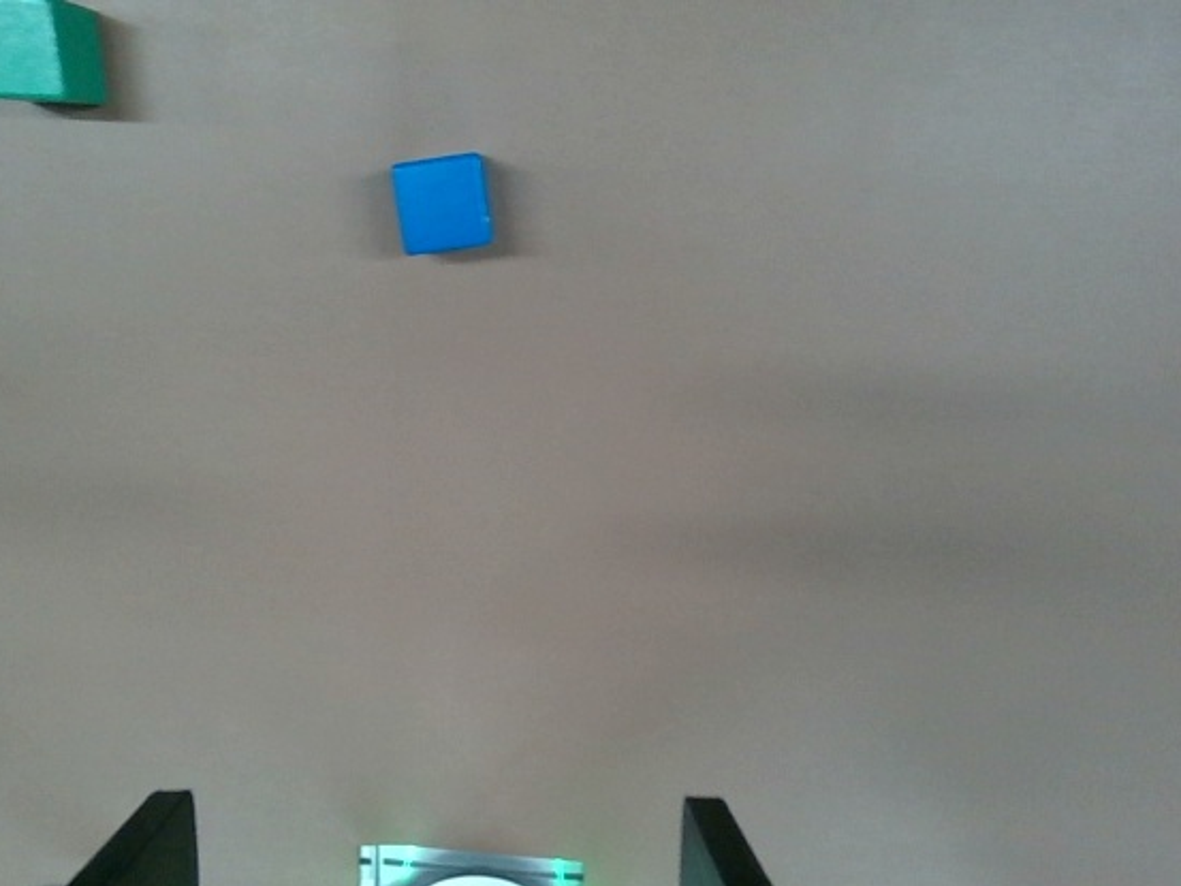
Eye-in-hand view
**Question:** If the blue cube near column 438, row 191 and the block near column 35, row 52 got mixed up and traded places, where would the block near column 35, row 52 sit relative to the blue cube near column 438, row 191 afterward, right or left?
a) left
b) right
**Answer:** b) right

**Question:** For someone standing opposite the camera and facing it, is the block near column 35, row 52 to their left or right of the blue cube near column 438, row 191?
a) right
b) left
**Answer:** a) right

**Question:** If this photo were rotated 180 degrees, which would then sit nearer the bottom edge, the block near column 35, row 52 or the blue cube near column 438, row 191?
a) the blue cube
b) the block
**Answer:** b) the block

